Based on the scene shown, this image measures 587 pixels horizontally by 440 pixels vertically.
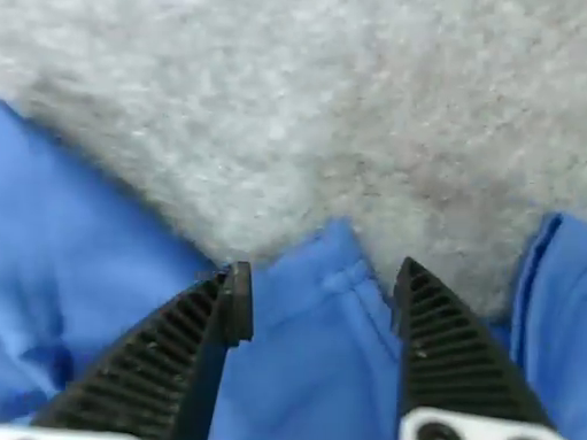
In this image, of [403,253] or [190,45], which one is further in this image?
[403,253]

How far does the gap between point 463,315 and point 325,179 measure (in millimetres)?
52

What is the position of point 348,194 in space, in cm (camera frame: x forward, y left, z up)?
(14.5, -1.5, 0.7)

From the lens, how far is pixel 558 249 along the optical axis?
0.486ft

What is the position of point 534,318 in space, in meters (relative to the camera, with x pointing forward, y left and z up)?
(0.147, -0.065, -0.027)

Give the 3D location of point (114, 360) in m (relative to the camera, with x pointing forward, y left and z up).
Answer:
(0.095, 0.032, -0.025)

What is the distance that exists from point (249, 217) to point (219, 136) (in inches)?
1.01

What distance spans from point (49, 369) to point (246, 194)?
75 millimetres

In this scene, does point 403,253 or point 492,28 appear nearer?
point 492,28

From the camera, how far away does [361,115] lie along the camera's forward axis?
134 mm

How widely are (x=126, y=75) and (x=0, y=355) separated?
9.1 centimetres

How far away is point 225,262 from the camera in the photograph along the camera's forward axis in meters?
0.155

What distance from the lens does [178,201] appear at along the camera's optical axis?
0.476ft

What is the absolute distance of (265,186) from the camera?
14.3cm

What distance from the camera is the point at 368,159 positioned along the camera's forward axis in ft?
0.460

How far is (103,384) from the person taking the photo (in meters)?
0.089

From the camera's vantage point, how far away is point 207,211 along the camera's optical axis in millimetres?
147

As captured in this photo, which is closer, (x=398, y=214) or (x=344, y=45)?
(x=344, y=45)

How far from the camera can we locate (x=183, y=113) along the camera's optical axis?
0.133 m

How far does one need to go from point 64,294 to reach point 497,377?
0.113 metres

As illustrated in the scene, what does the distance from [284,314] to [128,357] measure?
0.228 ft
